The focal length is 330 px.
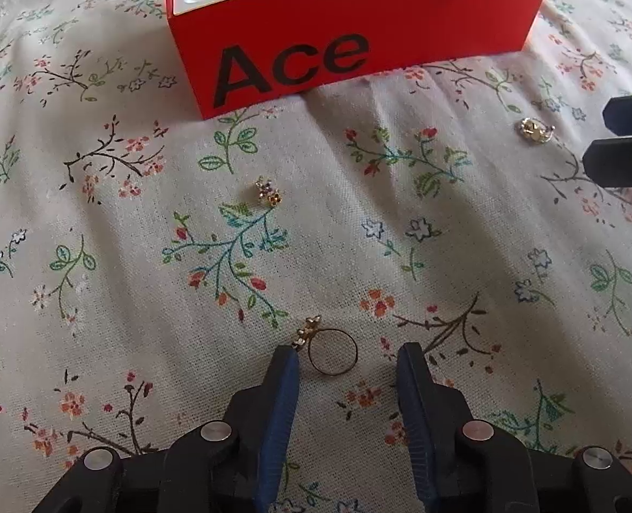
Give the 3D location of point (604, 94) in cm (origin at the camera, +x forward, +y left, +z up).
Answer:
(17.2, -16.8, 9.6)

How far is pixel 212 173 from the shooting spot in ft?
0.506

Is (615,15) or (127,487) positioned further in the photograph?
(615,15)

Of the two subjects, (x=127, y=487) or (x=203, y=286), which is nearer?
(x=127, y=487)

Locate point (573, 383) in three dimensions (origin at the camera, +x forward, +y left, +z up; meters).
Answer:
(0.111, -0.088, -0.045)

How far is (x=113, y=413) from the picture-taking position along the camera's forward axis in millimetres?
118

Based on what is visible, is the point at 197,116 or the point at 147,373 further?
the point at 197,116

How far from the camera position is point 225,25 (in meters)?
0.125

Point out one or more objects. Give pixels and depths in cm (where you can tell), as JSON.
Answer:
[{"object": "thin gold ring", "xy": [332, 352]}, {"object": "floral bedspread", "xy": [83, 166], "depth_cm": 15.6}]

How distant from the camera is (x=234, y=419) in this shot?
8.5cm

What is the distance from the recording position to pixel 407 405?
0.098 metres

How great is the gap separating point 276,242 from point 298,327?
0.033 m

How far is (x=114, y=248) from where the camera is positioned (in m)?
0.142

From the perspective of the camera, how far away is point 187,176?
0.153 meters

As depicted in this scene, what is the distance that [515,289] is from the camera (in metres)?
0.126

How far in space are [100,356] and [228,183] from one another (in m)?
0.083

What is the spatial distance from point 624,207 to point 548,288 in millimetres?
66

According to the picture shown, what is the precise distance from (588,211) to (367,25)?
12.3 centimetres
